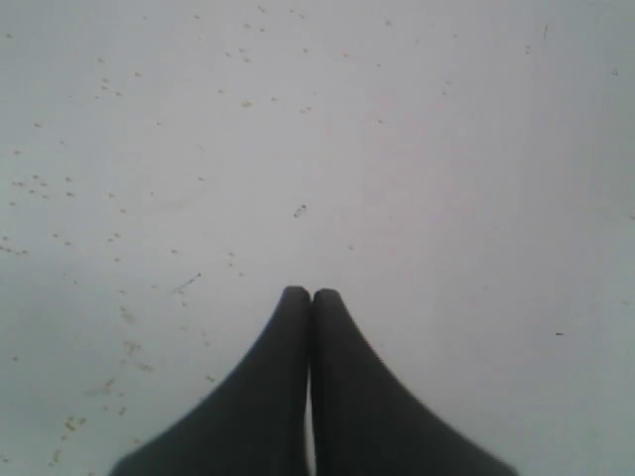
Compute the norm of the vector from point (x=544, y=250) to point (x=452, y=361). I need it in mm. Format: JSON
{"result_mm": 76}
Give the depth of point (x=513, y=397) relative to the camera. I need it in mm. Format: JSON
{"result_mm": 245}
If I'm looking through this camera, how far away is point (x=92, y=348)? I need it in mm. Format: JSON
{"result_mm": 231}
For this image, determine the depth of point (x=604, y=387). I need it in mm. Format: JSON
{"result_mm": 249}
